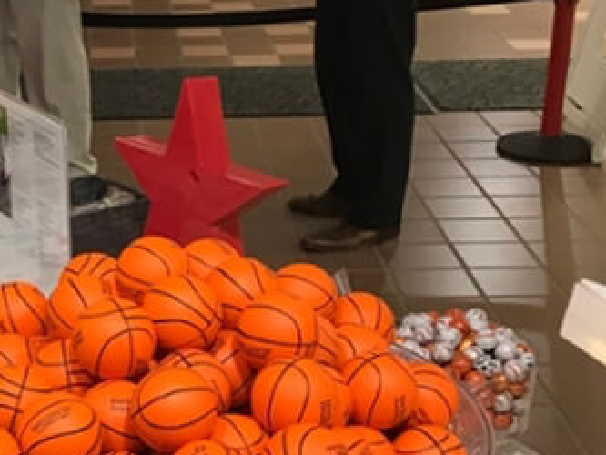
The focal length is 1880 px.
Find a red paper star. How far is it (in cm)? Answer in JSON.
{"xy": [195, 171], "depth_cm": 174.4}
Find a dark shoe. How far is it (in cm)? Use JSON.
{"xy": [346, 237], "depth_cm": 390.7}
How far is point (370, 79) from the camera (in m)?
3.743
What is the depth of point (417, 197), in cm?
428.9
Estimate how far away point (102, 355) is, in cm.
135.8
